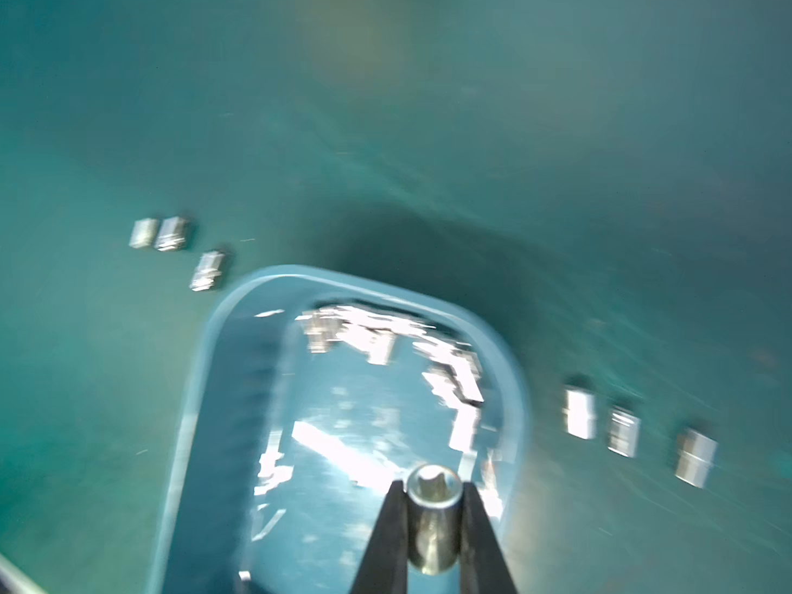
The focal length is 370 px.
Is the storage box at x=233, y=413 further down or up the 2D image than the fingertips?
Up

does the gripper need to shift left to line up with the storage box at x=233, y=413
Yes

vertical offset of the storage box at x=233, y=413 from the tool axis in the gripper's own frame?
Down: 6.7 centimeters

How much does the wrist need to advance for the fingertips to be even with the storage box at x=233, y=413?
Around 11.1 centimeters

